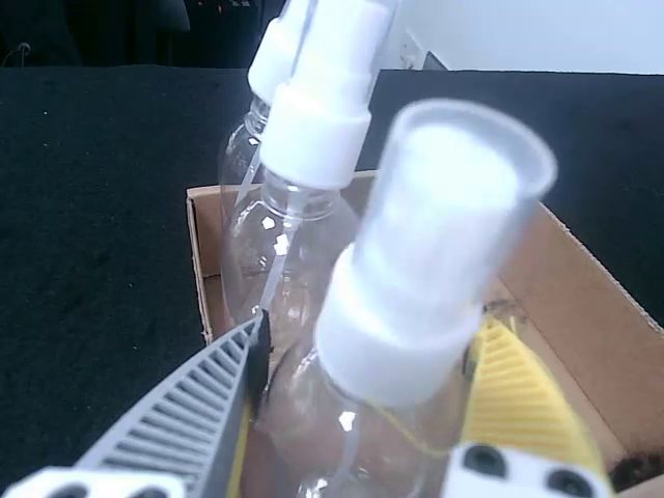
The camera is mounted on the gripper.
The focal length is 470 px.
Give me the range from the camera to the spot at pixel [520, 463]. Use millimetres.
74 millimetres or so.
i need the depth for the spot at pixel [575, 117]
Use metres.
The depth is 0.438 metres.
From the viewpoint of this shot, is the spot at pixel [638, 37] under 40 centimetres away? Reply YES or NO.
NO.
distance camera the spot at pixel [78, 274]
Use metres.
0.235 metres, roughly.
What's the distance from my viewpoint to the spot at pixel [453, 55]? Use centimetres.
It's roughly 134.9 centimetres from the lens.
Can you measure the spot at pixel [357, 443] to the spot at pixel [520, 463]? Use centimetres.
Around 3.6 centimetres.
